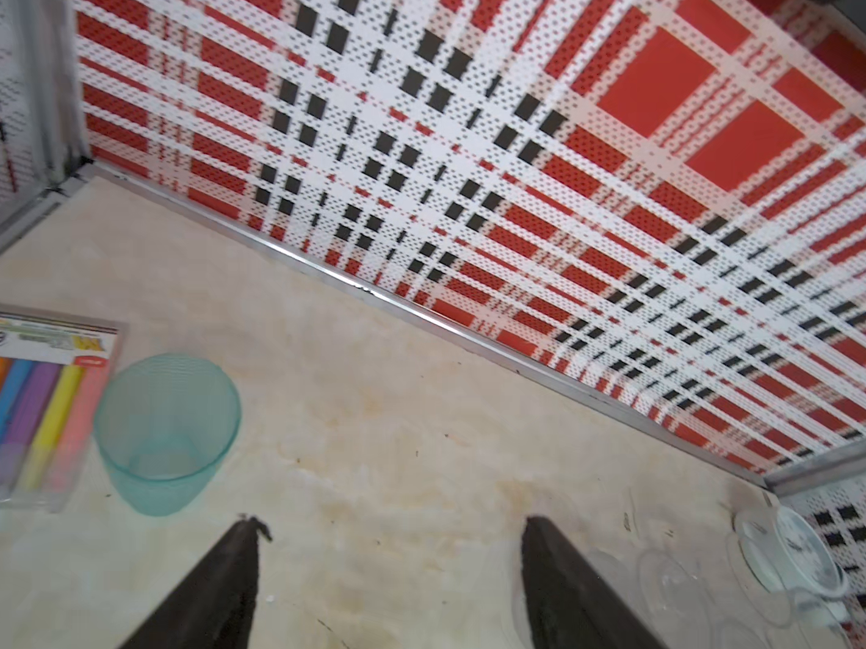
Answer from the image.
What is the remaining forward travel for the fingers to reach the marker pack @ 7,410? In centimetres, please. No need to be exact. about 17 centimetres
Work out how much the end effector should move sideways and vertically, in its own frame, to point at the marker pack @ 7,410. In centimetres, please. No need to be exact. left 28 centimetres and down 11 centimetres
